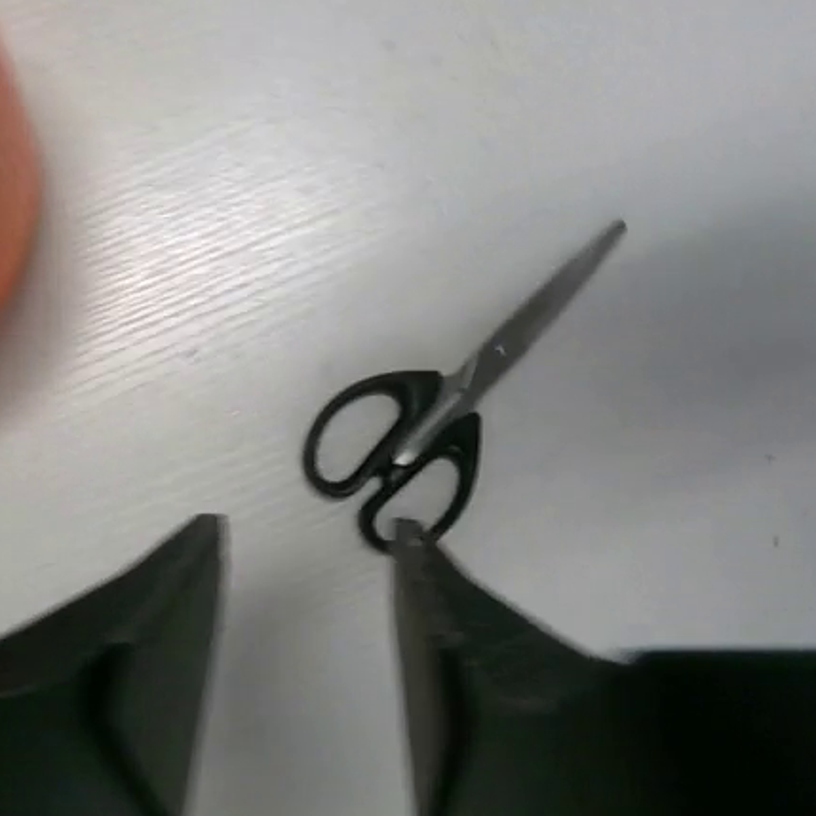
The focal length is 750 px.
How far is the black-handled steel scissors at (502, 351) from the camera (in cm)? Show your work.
Actual size ≈ 13.8 cm
Endpoints: (376, 478), (625, 229)
Size in pixels = √((625 − 376)² + (478 − 229)²) = 352 px
Depth = focal length × actual size ÷ size in pixels = 750 × 13.8 ÷ 352 = 29.4 cm
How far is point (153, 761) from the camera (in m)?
0.09
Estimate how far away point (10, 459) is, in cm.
25.3
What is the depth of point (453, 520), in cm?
27.9
